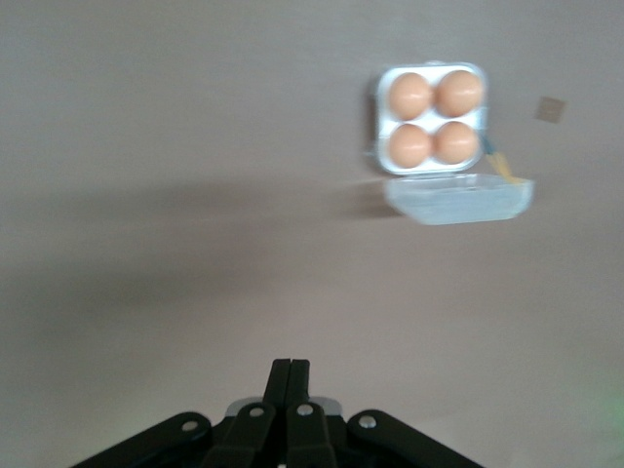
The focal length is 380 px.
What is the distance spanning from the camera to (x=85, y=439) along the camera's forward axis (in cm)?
47.0

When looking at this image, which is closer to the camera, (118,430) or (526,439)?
(118,430)

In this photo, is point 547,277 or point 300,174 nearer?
point 300,174

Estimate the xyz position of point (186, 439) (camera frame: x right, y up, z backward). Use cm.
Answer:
(-3.5, -5.5, -10.3)

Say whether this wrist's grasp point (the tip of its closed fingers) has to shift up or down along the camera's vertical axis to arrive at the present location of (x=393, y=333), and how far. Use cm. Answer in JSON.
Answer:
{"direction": "down", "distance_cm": 5.7}

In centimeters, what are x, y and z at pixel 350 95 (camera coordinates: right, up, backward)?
(3.5, 14.2, -37.3)

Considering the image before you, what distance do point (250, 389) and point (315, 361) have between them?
9.0 centimetres

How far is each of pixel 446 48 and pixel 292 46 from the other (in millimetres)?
152

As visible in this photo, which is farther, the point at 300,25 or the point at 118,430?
the point at 118,430

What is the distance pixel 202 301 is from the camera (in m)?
0.427

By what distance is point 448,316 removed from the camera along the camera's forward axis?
0.471 metres

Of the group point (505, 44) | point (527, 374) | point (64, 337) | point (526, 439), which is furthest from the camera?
point (526, 439)

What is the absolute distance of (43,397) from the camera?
444mm

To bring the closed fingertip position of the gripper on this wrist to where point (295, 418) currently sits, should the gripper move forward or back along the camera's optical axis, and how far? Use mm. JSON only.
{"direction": "back", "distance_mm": 51}

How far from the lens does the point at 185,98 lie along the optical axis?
358 millimetres

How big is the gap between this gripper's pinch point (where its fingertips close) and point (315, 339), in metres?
0.302

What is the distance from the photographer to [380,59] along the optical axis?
36.5 centimetres

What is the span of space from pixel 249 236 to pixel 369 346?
0.672 ft

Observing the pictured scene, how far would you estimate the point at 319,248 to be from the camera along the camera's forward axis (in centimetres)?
42.2

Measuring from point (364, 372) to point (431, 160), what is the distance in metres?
0.280

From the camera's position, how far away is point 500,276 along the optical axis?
46.1cm

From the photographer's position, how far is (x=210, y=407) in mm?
475

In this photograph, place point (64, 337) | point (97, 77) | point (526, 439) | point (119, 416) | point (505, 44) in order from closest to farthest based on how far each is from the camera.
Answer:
1. point (97, 77)
2. point (505, 44)
3. point (64, 337)
4. point (119, 416)
5. point (526, 439)

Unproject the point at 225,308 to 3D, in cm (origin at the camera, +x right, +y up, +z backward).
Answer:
(-10.3, -8.1, -43.3)

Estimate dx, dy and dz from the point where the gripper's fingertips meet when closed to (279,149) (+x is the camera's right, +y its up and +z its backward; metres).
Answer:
(-0.026, 0.152, -0.218)

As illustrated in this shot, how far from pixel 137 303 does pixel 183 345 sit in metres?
0.072

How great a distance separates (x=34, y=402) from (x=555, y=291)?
0.652 metres
